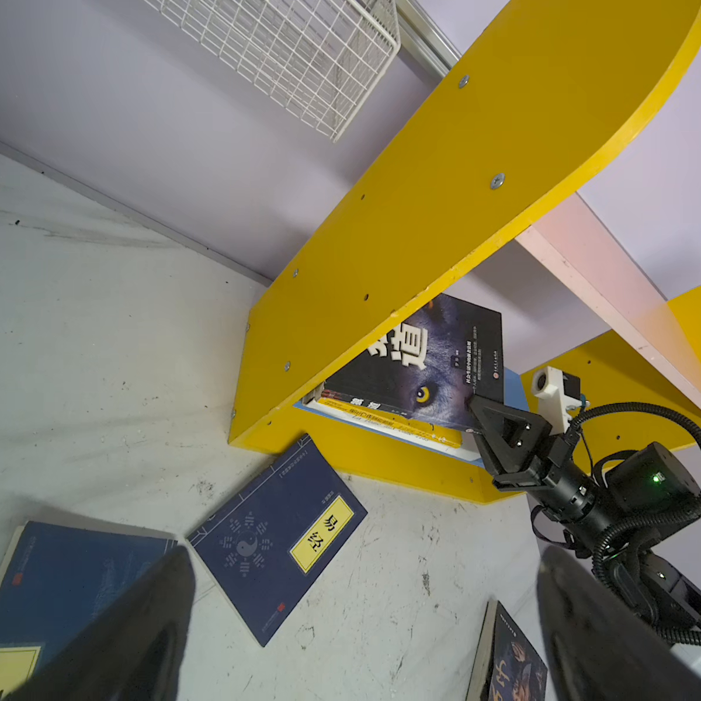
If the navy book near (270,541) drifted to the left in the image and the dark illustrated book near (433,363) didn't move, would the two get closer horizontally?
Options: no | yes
no
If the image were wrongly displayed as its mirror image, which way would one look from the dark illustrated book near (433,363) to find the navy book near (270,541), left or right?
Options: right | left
right
